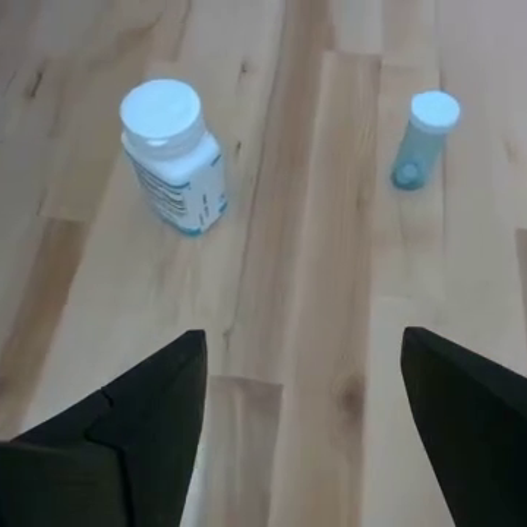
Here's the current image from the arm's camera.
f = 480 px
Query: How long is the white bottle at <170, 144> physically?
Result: 8.8 centimetres
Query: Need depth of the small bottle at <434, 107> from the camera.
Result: 25.7 centimetres
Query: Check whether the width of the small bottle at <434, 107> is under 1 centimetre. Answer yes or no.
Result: no
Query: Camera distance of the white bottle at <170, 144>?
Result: 22.6 centimetres
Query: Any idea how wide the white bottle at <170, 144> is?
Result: 4.5 centimetres
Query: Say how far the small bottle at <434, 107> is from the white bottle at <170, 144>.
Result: 14.3 centimetres
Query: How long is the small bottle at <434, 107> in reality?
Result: 6.2 centimetres
